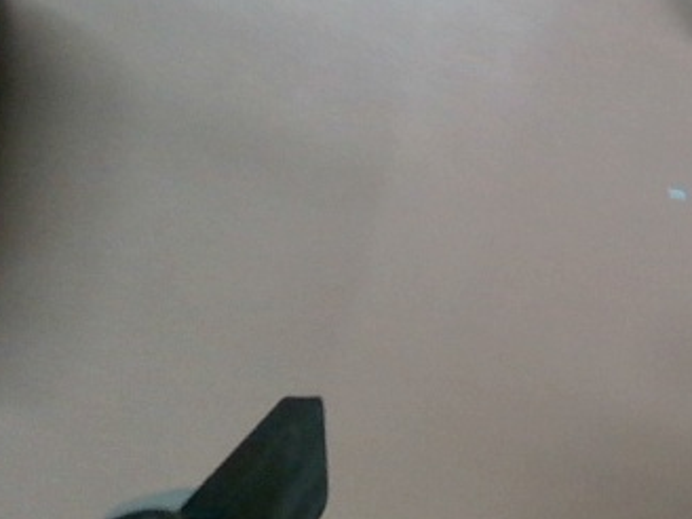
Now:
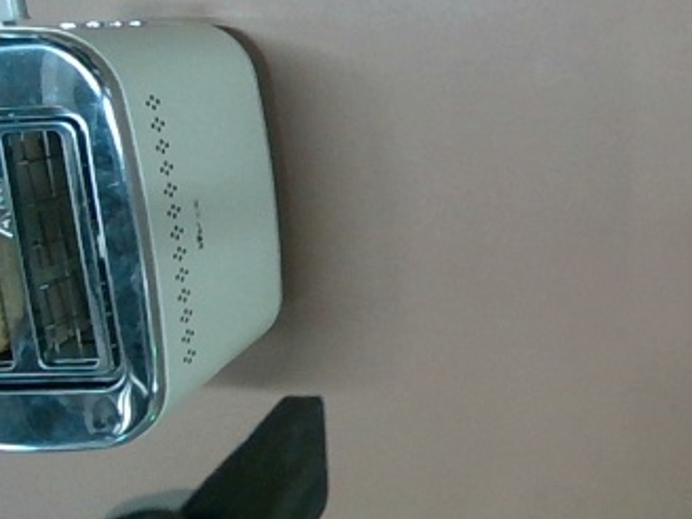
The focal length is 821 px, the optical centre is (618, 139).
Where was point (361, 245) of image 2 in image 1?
[59, 242]
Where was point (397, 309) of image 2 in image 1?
[80, 322]
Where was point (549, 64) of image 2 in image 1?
[311, 96]
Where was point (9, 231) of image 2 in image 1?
out of view
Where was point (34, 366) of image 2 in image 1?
out of view
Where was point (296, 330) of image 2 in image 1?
out of view
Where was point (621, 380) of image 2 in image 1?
hidden
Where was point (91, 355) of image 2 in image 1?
out of view
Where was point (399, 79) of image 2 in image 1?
[148, 71]
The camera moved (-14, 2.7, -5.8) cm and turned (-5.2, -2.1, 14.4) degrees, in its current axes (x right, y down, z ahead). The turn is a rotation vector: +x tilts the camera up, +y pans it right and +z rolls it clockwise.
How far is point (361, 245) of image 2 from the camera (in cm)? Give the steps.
Same point in image 1: (59, 242)
Lens distortion: too large to triangulate
Depth by eye ≈ 63.6 cm
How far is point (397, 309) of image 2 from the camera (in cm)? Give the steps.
Same point in image 1: (80, 322)
Lens distortion: too large to triangulate
Depth by eye ≈ 64.3 cm
